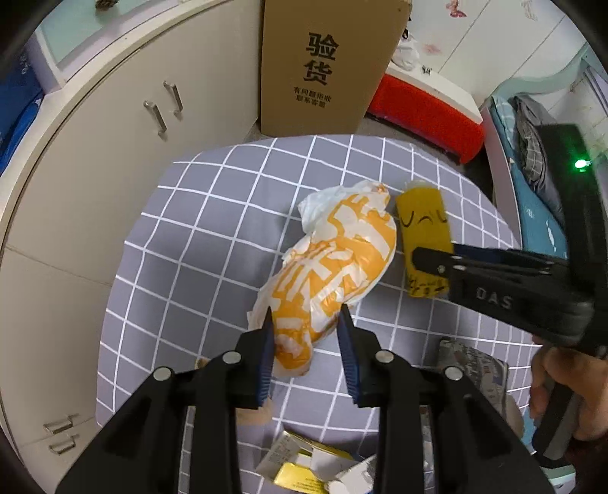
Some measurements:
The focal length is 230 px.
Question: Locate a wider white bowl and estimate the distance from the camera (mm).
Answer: No wider white bowl in view.

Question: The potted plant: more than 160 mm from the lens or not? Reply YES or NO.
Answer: Not in view.

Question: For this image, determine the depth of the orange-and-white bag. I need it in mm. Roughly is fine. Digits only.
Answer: 117

